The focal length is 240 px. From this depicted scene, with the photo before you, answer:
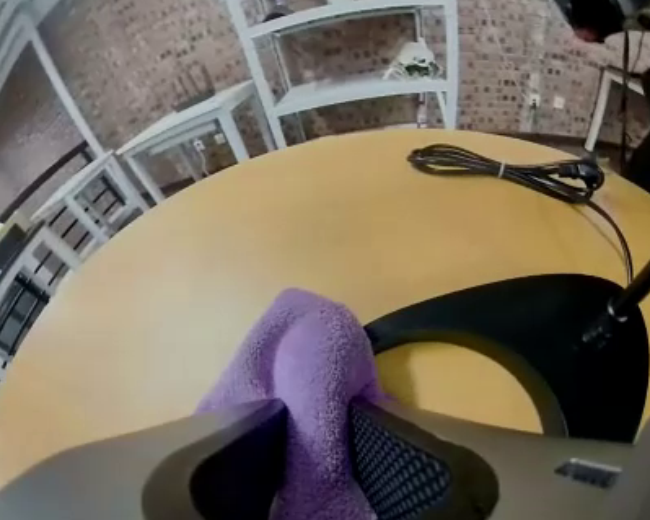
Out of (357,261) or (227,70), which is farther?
(227,70)

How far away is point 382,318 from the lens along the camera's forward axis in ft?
0.458

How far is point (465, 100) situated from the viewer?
58.38 inches

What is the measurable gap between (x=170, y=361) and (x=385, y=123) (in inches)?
78.73

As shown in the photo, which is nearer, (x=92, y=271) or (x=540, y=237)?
(x=540, y=237)

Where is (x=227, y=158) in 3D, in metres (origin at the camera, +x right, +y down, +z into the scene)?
(-0.882, -0.931, 2.077)

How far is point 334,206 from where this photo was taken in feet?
0.774

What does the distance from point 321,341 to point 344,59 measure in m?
1.922

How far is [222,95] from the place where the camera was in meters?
1.236

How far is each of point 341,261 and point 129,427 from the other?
0.200 m

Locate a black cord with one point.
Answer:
[499,167]

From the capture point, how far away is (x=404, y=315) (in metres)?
0.136

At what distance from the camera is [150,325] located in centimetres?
18.3

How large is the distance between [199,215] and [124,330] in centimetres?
16.0

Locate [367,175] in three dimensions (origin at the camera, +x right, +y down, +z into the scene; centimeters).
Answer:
(4.6, -9.3, 26.2)

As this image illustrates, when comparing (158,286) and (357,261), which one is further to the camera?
(158,286)

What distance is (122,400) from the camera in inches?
5.44

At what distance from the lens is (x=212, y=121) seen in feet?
3.600

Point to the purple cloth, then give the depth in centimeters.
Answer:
(311, 382), 9.2 centimeters
